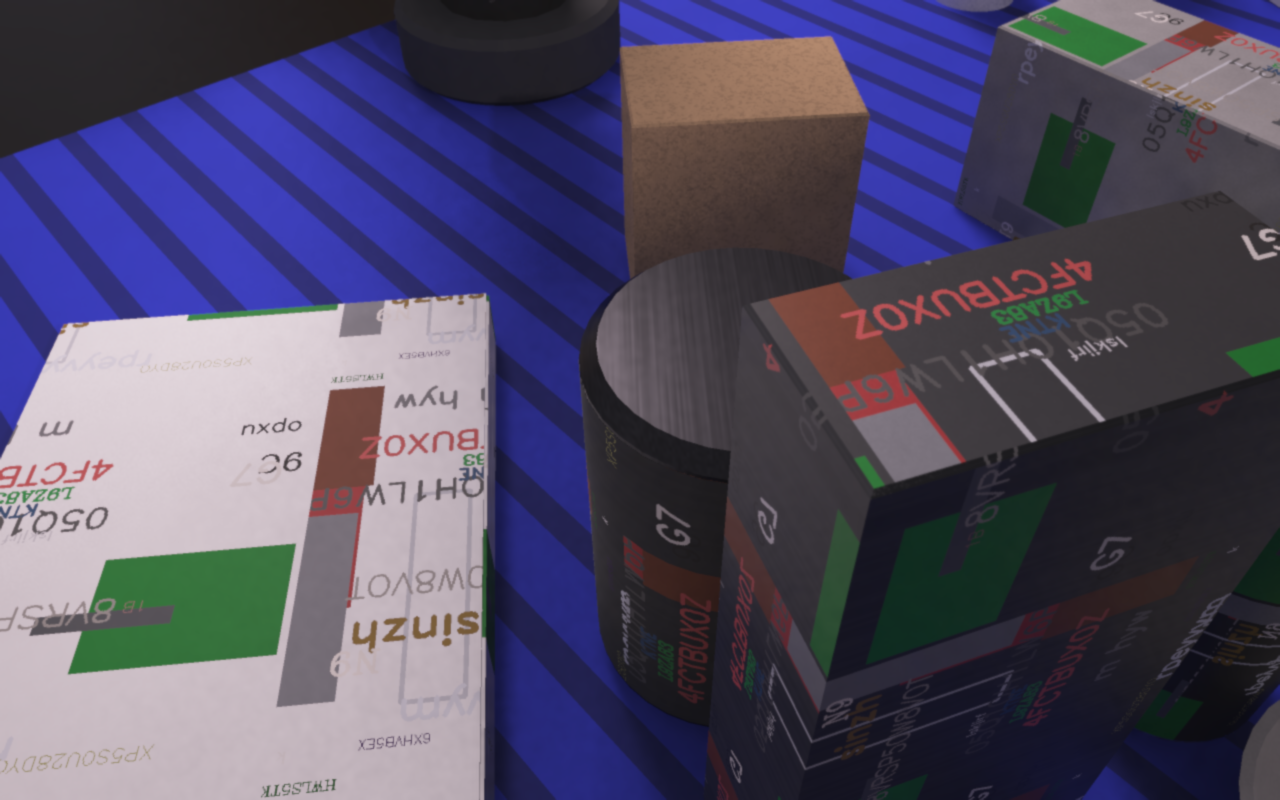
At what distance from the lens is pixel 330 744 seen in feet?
0.802

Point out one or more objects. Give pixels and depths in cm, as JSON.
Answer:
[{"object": "box", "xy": [739, 149], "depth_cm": 33.6}]

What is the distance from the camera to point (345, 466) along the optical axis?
1.011 feet

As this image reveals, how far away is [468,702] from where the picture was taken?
0.826 ft

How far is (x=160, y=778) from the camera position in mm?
239

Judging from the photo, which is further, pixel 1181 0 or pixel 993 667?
pixel 1181 0

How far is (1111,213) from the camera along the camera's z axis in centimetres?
37.8

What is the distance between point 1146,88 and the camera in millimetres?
346

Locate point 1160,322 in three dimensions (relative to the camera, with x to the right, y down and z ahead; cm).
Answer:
(7.0, -1.0, 13.5)

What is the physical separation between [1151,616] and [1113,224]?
69mm

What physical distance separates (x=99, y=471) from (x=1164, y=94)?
37.2 centimetres

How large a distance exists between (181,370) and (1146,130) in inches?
13.64

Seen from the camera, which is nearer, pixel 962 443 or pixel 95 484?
pixel 962 443

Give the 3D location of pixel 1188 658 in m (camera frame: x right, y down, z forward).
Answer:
(0.131, 0.062, 0.237)

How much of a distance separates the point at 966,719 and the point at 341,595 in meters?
0.172

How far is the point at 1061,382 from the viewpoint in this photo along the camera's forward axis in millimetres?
127

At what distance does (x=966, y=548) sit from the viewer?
131 mm

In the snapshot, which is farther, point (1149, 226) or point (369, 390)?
point (369, 390)
